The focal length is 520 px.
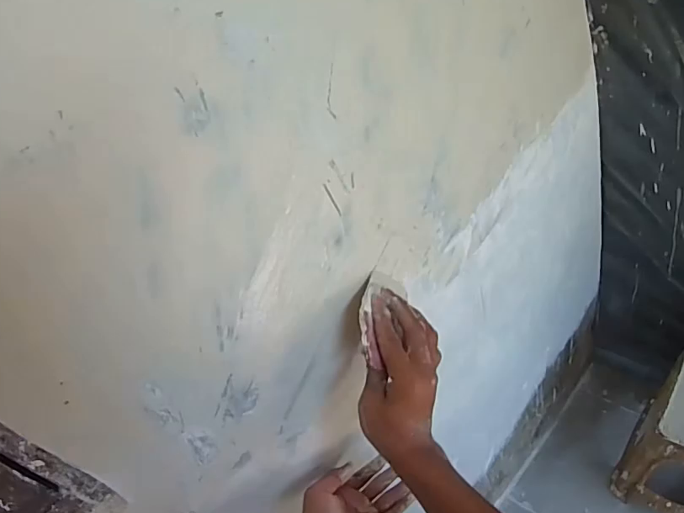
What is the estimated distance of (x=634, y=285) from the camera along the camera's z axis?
43.98 inches

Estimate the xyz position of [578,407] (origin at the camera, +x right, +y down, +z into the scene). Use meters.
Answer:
(0.719, 0.461, 1.402)

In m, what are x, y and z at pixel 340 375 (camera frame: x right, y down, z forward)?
(-0.001, 0.125, 0.536)

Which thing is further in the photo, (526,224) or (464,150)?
(526,224)

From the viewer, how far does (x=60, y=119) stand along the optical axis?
260mm

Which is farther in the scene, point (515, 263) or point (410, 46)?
point (515, 263)

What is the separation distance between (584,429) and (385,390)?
119.6cm

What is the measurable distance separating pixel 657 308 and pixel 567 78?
0.737 metres

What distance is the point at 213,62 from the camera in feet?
1.044

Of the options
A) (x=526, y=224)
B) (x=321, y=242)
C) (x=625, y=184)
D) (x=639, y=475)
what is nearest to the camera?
(x=321, y=242)

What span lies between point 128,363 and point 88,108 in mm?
184

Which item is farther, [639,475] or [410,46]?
[639,475]

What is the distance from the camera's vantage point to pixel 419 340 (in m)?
0.479

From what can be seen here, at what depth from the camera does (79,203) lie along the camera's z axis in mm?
285

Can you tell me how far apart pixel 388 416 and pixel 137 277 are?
255mm

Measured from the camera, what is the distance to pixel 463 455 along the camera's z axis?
90.9 cm

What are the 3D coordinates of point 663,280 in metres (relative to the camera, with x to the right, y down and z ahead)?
(0.754, 0.068, 1.038)

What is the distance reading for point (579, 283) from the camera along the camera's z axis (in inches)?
41.39

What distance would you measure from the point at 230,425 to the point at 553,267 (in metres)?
0.667

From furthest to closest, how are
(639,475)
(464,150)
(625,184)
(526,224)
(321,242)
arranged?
(639,475), (625,184), (526,224), (464,150), (321,242)

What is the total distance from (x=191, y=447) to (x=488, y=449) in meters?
0.770

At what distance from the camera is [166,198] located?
0.328 m

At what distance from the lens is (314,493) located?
0.508m
